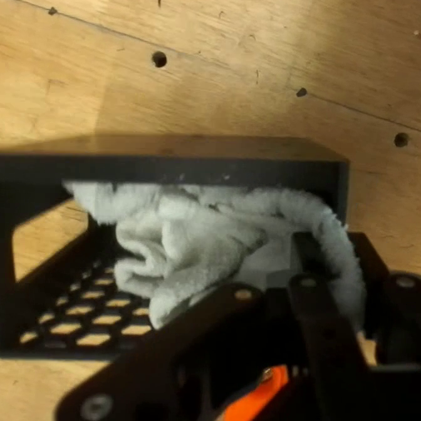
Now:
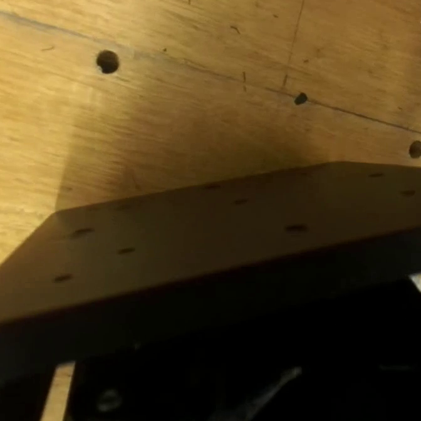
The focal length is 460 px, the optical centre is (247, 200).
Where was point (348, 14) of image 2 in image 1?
[347, 26]
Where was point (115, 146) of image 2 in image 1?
[160, 119]
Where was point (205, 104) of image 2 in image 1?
[226, 92]
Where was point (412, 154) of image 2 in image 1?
[397, 143]
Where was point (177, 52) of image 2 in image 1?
[208, 53]
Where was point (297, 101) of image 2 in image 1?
[298, 94]
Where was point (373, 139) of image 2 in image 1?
[362, 128]
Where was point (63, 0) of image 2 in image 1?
[132, 16]
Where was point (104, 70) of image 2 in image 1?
[156, 65]
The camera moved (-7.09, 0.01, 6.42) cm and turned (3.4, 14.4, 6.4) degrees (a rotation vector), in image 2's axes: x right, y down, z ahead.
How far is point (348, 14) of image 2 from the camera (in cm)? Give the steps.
Match in image 1: (347, 26)
Lens distortion: small
Corrected for the turn = (347, 26) rotated by (-3.4, -14.4, -6.4) degrees = (212, 56)
Disparity in x = 212 - 348 = -136 px
Pixels from centre = 212 - 247 = -35 px
Depth = (focal length * move right - pixels from centre * move ahead) / disparity = (460 * (-7.09) - (-35) * 6.42) / (-136) = (-3261.4 - (-224.7)) / (-136) = -3036.7 / (-136) = 22.3 cm
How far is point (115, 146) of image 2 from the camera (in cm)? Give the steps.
Match in image 1: (160, 119)
Lens distortion: small
Corrected for the turn = (160, 119) rotated by (-3.4, -14.4, -6.4) degrees = (25, 159)
Disparity in x = 25 - 115 = -90 px
Pixels from centre = 25 - 247 = -222 px
Depth = (focal length * move right - pixels from centre * move ahead) / disparity = (460 * (-7.09) - (-222) * 6.42) / (-90) = (-3261.4 - (-1425.24)) / (-90) = -1836.16 / (-90) = 20.4 cm
